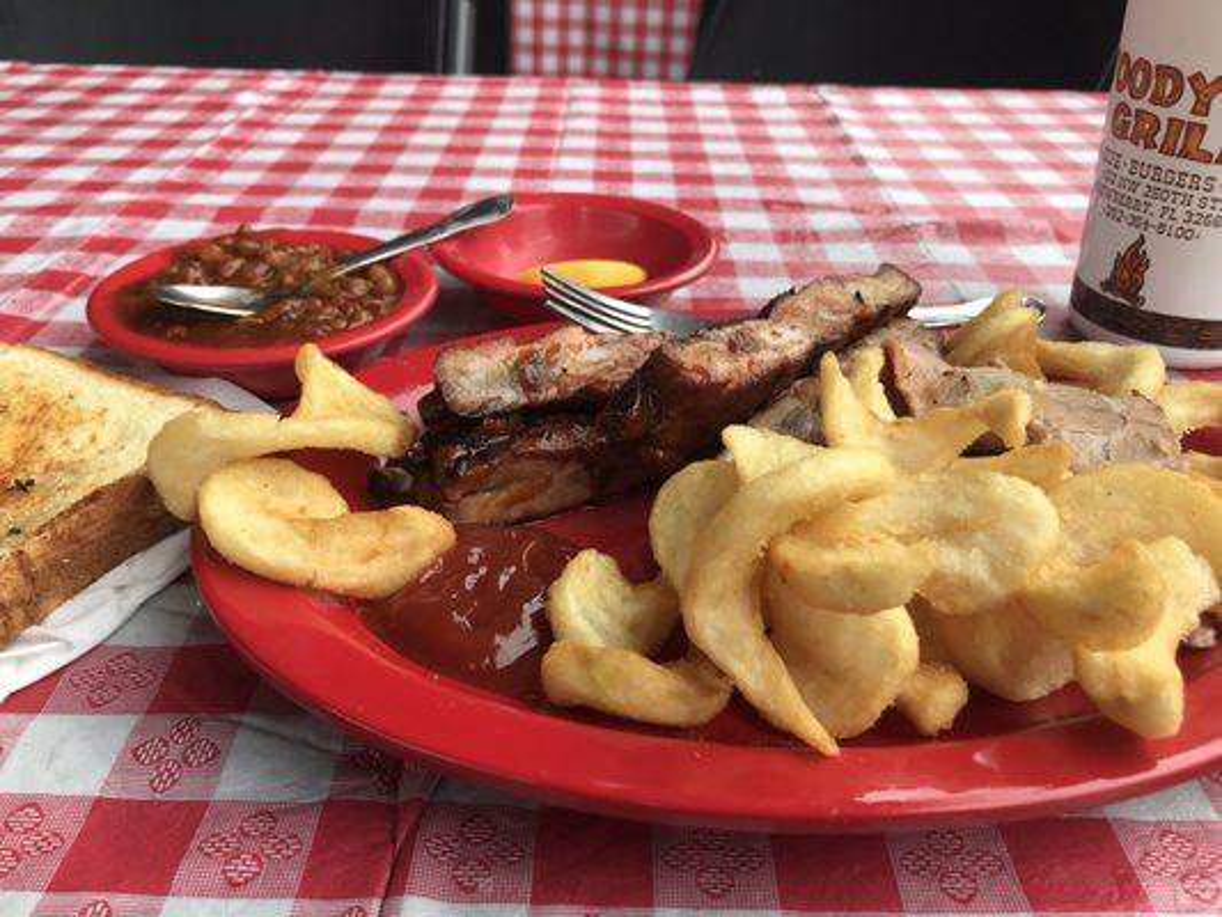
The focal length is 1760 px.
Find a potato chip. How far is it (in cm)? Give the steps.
Location: (741, 562)
Endpoints: (737, 686), (799, 461)
Size in the image = sqrt((799 - 737)^2 + (686 - 461)^2) = 233 px
True size: about 5.3 cm
Distance = focal length * true size / size in the image = 1760 * 5.3 / 233 = 40.0 cm
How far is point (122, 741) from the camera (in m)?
0.440
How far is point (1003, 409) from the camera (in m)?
0.426
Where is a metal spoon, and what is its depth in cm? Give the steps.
Location: (363, 260)
Endpoints: (161, 301), (510, 209)
Size in the image = sqrt((510 - 161)^2 + (301 - 209)^2) = 361 px
True size: about 12.3 cm
Distance = focal length * true size / size in the image = 1760 * 12.3 / 361 = 60.0 cm
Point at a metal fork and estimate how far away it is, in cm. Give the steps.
Location: (686, 324)
Endpoints: (549, 306), (1044, 310)
Size in the image = sqrt((1044 - 549)^2 + (310 - 306)^2) = 495 px
True size: about 16.3 cm
Distance = focal length * true size / size in the image = 1760 * 16.3 / 495 = 58.0 cm
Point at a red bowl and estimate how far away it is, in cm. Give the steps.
Location: (260, 358)
Endpoints: (95, 331), (434, 299)
Size in the image = sqrt((434 - 95)^2 + (331 - 299)^2) = 341 px
True size: about 11.2 cm
Distance = focal length * true size / size in the image = 1760 * 11.2 / 341 = 57.8 cm
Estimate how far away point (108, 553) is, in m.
0.494
